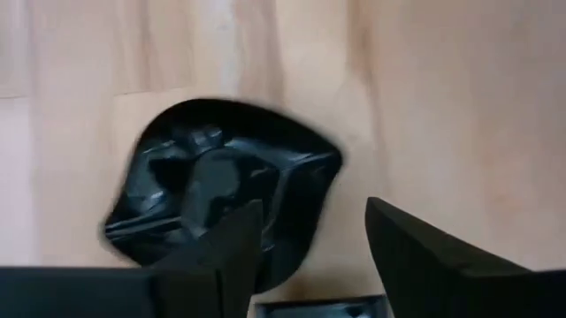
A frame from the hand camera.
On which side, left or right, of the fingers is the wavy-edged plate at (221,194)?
left
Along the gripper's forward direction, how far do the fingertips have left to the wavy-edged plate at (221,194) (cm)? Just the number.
2.1
